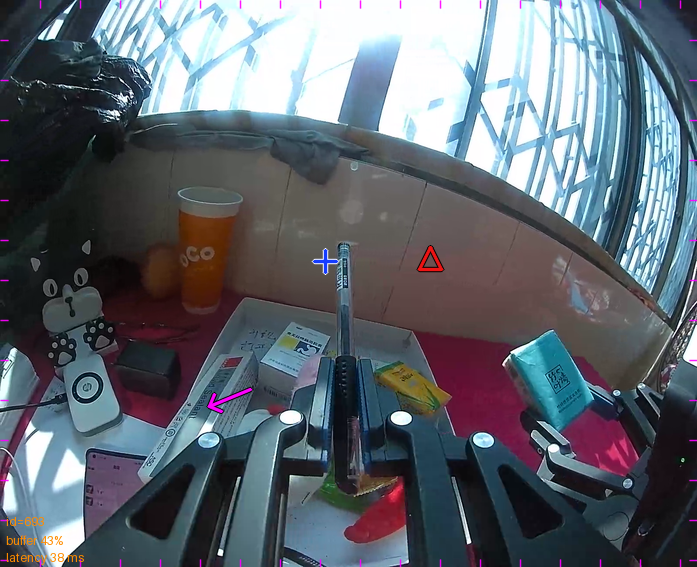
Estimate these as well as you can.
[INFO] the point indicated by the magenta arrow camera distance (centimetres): 17.8
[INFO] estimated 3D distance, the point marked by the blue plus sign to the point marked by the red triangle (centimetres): 16.8
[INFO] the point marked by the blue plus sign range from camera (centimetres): 41.2
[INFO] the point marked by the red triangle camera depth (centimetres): 42.0
